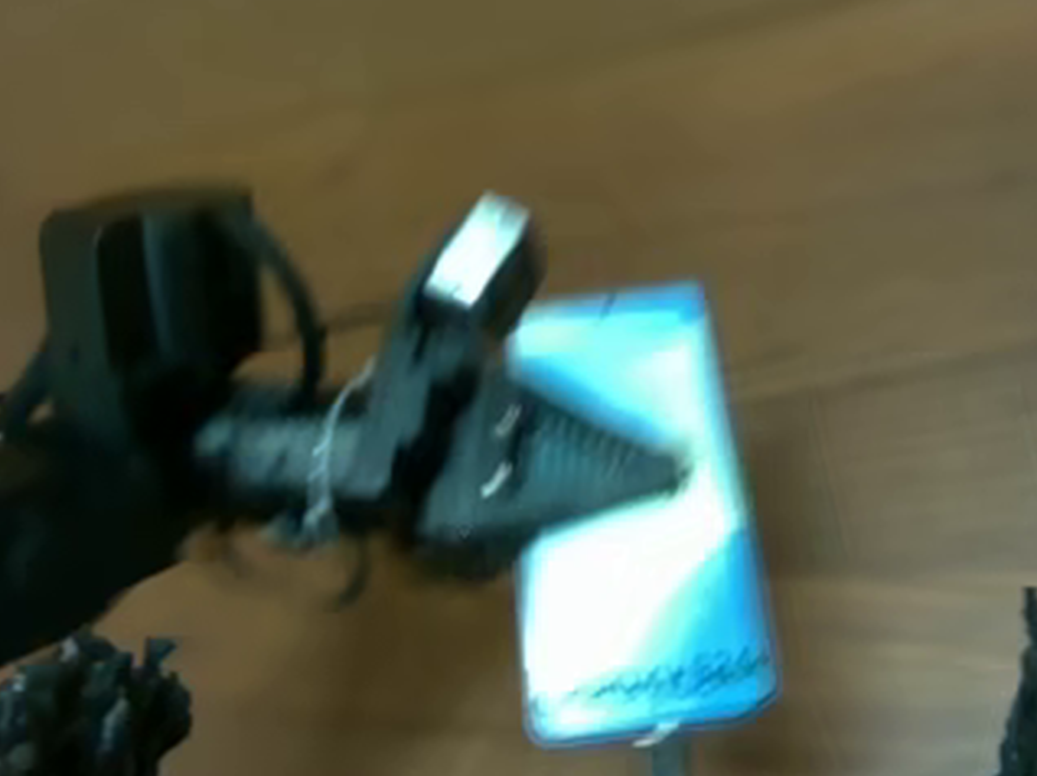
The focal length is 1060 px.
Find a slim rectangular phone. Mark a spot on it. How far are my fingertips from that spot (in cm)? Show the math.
Where the fingertips would meet: pixel (588, 696), depth ~ 9.5 cm
Slim rectangular phone: pixel (647, 634), depth ~ 34.0 cm
Forward = object depth - fingertip depth = 34.0 - 9.5 = 24.5 cm
Right of the fingertips ~ 1.9 cm
Down from the fingertips ~ 7.0 cm
Straight-line distance = sqrt(forward**2 + right**2 + down**2) = sqrt(24.5**2 + 1.9**2 + 7.0**2) = 25.6 cm
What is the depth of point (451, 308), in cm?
39.0
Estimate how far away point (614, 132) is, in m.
0.692
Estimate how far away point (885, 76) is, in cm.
61.9
